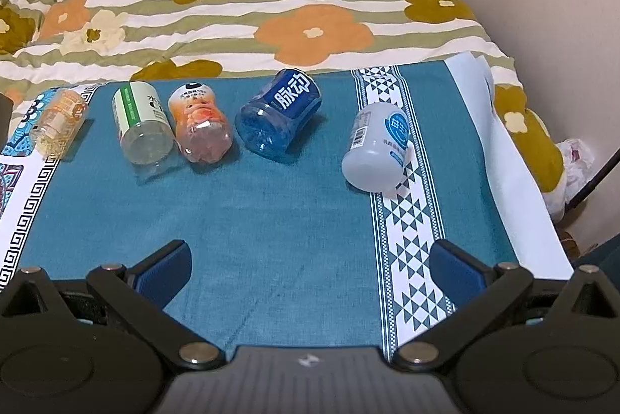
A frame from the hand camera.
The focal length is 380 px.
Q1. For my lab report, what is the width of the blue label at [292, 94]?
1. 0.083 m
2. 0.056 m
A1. 2

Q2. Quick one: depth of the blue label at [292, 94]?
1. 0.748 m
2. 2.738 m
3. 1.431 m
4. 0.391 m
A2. 4

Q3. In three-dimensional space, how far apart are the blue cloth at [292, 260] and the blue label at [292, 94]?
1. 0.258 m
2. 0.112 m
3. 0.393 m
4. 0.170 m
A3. 4

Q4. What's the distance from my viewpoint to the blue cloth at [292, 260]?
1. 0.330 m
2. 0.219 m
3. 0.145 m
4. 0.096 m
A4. 1

